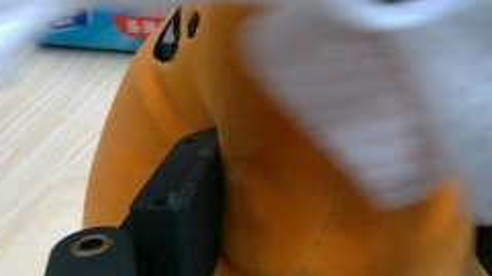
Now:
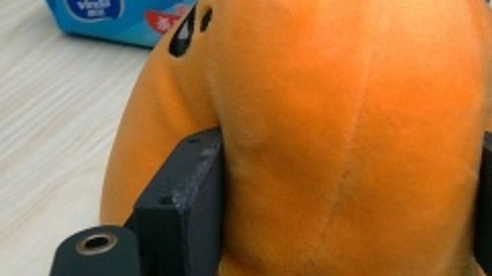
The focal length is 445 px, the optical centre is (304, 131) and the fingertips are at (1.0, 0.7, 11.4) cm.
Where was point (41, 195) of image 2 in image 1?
[22, 212]
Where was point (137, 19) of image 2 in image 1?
[107, 24]
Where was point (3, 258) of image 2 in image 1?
out of view
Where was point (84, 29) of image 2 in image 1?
[56, 39]
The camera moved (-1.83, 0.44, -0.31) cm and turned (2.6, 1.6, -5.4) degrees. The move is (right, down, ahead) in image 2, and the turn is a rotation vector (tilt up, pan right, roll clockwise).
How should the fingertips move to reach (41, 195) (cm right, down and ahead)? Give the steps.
Same point in image 1: (22, 212)
Lens distortion: small
With the camera's turn undone = (22, 212) rotated by (-2.6, -1.6, 5.4) degrees = (-6, 206)
Parallax in x = -6 − 41 = -47 px
Pixels from centre = -6 − 304 = -310 px
Depth = (focal length × move right − pixels from centre × move ahead) / parallax = (445 × (-1.83) − (-310) × (-0.31)) / (-47) = (-814.35 − 96.1) / (-47) = -910.45 / (-47) = 19.4 cm
Right of the camera = (x − centre x) × depth / focal length = (41 − 304) × 19.4 / 445 = -11.5 cm
Down from the camera = (y − centre y) × depth / focal length = (195 − 131) × 19.4 / 445 = 2.8 cm
From the fingertips = (right, down, depth) − fingertips = (-11.5, 2.8, 19.4) − (1.0, 0.7, 11.4) = (-12.5, 2.1, 8.0) cm
If I closed now, would that point be between the fingertips? no
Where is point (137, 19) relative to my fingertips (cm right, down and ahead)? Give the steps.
Same point in image 1: (107, 24)
Lens distortion: small
With the camera's turn undone = (107, 24) rotated by (-2.6, -1.6, 5.4) degrees = (104, 25)
Parallax in x = 104 − 137 = -33 px
Pixels from centre = 104 − 304 = -200 px
Depth = (focal length × move right − pixels from centre × move ahead) / parallax = (445 × (-1.83) − (-200) × (-0.31)) / (-33) = (-814.35 − 62) / (-33) = -876.35 / (-33) = 26.6 cm
Right of the camera = (x − centre x) × depth / focal length = (137 − 304) × 26.6 / 445 = -10.0 cm
Down from the camera = (y − centre y) × depth / focal length = (19 − 131) × 26.6 / 445 = -6.7 cm
From the fingertips = (right, down, depth) − fingertips = (-10.0, -6.7, 26.6) − (1.0, 0.7, 11.4) = (-11.0, -7.4, 15.2) cm
If I closed now, would that point be between the fingertips? no
